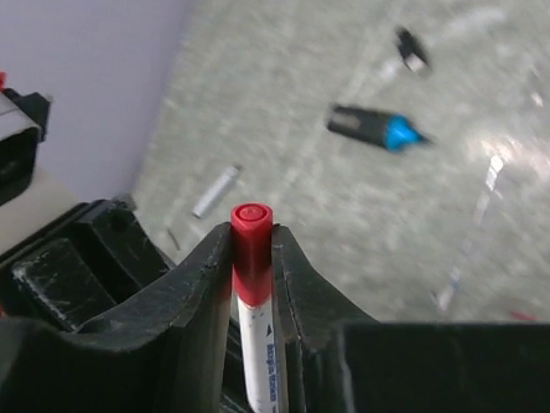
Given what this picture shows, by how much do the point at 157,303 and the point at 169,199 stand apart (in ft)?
1.81

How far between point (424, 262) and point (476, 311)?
47mm

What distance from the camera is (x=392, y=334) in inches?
1.37

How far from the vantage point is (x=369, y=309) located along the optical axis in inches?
14.34

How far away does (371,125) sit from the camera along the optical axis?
0.37 m

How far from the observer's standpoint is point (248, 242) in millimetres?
141

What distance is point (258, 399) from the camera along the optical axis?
0.18 m

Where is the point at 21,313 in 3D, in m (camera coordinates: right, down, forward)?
(-0.093, 0.039, 0.180)

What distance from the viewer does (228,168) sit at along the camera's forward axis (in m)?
0.54

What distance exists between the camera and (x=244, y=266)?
0.15m

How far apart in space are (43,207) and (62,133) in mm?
507

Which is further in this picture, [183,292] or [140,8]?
[140,8]

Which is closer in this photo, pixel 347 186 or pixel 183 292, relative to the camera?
pixel 183 292

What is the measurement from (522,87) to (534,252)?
0.10 metres

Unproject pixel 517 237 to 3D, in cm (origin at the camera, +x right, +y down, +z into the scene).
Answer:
(14.4, 1.8, 29.2)

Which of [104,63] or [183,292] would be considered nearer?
[183,292]

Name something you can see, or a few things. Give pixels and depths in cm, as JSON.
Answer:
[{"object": "small black cap", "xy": [411, 48], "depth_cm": 35.9}, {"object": "short red cap", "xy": [250, 243], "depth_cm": 14.1}]

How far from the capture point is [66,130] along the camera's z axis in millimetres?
658
